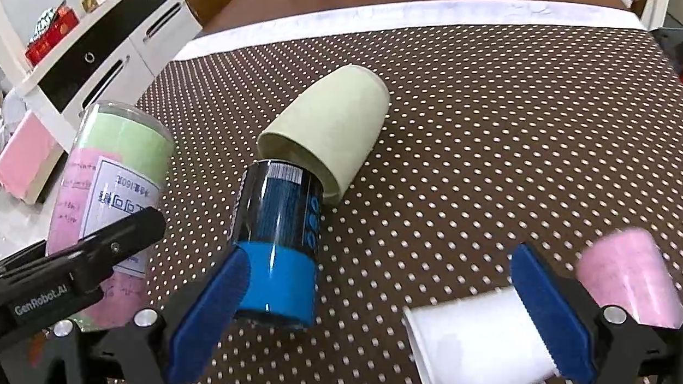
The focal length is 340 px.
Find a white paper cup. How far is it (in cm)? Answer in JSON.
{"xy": [480, 362], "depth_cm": 12.2}
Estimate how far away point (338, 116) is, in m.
0.241
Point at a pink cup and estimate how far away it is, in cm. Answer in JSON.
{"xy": [629, 281], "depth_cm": 13.0}
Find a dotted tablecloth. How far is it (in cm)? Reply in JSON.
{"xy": [487, 121], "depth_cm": 28.8}
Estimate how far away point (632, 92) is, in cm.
27.5
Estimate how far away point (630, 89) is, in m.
0.278
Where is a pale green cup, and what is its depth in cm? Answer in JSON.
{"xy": [329, 133], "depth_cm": 23.1}
